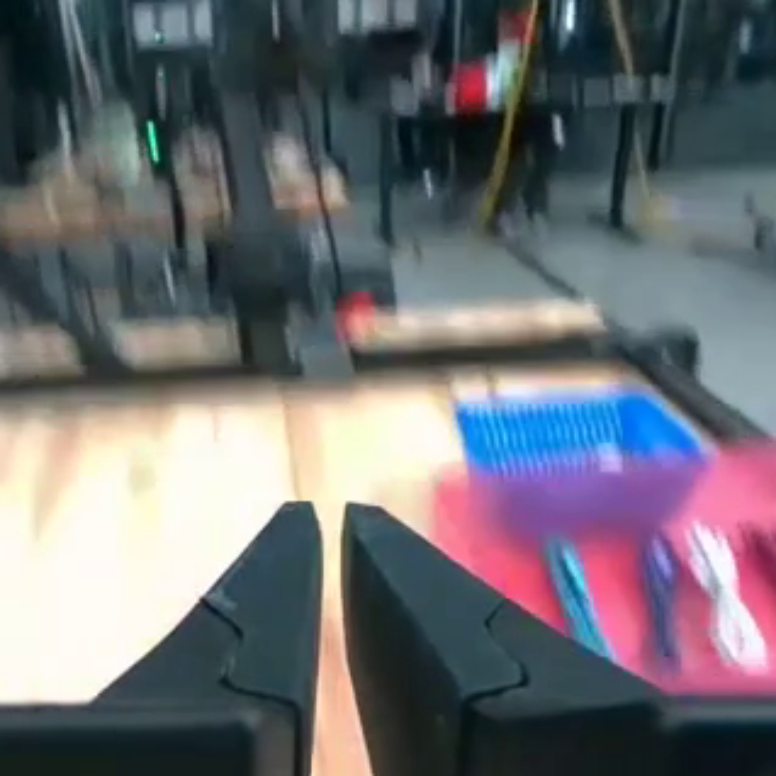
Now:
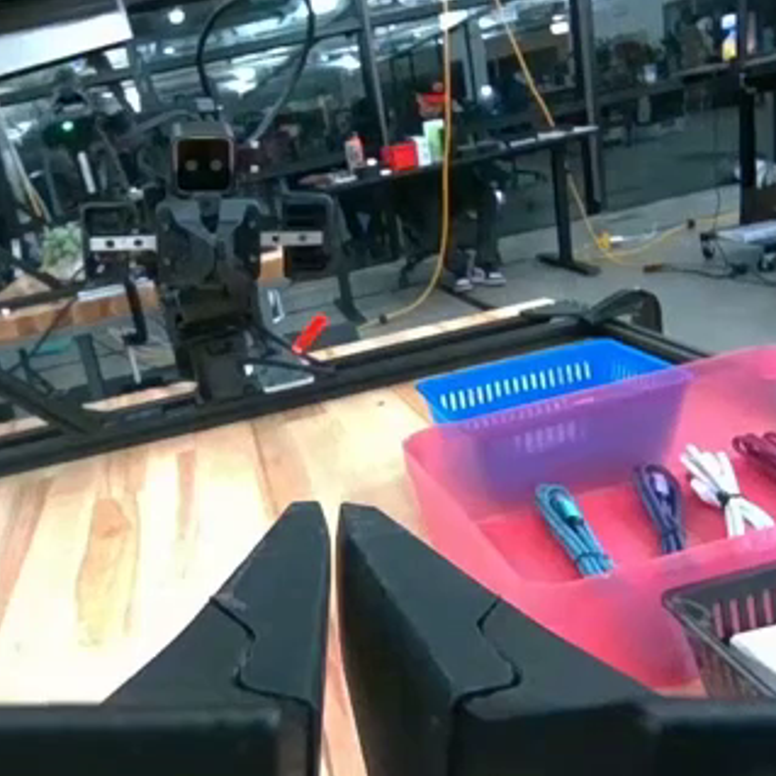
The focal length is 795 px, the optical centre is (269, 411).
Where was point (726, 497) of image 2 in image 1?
[720, 589]
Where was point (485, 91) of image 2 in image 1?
[569, 19]
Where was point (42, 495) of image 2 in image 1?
[77, 433]
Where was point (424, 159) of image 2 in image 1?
[492, 99]
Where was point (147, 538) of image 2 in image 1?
[173, 500]
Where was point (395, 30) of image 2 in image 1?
out of view
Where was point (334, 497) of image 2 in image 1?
[355, 498]
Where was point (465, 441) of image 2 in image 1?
[488, 483]
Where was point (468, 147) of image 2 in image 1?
[540, 83]
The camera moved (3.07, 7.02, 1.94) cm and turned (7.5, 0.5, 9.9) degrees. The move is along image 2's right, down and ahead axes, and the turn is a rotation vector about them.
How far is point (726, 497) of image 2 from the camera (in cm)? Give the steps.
Same point in image 1: (720, 589)
Lens distortion: small
With the camera's turn undone = (720, 589) rotated by (-7.5, -0.5, -9.9) degrees = (759, 617)
Parallax in y = 617 - 497 = 120 px
Pixels from centre = 617 - 411 = 206 px
Depth = (focal length · move down - pixels from centre · move ahead) / parallax = (795 · 7.02 - 206 · 1.94) / 120 = (5580.9 - 399.64) / 120 = 5181.26 / 120 = 43.2 cm
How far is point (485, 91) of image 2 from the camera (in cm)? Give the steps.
Same point in image 1: (569, 19)
Lens distortion: small
With the camera's turn undone = (569, 19) rotated by (-7.5, -0.5, -9.9) degrees = (486, 100)
Parallax in y = 100 - 91 = 9 px, too small to triangulate
Depth ≈ 443.3 cm
